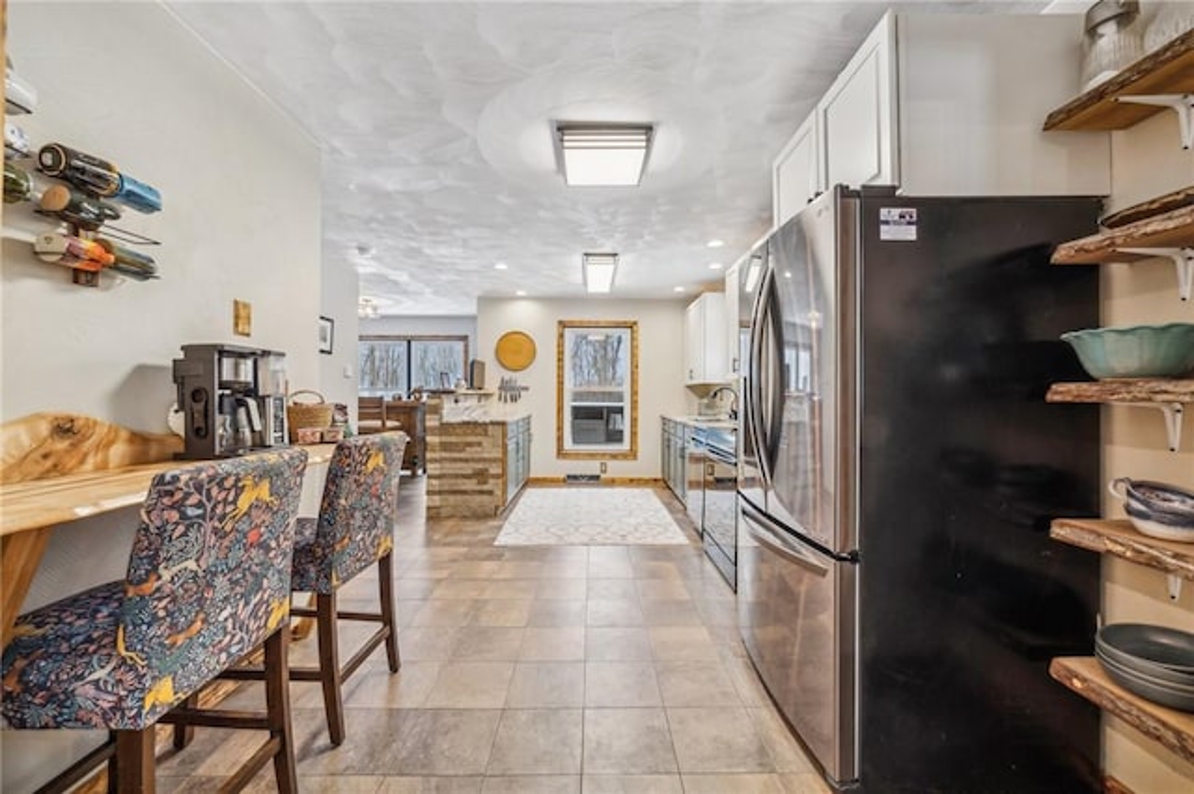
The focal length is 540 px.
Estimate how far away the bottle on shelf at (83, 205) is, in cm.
148.5
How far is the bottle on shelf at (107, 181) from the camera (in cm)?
151.4
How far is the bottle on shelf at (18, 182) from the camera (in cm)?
134.3
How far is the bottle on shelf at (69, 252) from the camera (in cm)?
145.6
